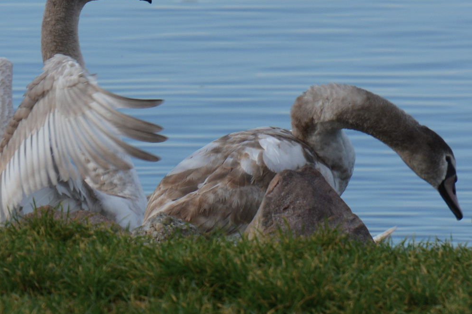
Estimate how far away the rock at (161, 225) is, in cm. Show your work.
Opposite edges: (131, 235), (194, 225)
Actual size ≈ 25.7 cm
Size in pixels = √((194 - 131)² + (235 - 225)²) = 64 px
Focal length ≈ 2880 px
Distance from the camera = focal length × actual size / size in pixels = 2880 × 25.7 / 64 = 1156.5 cm
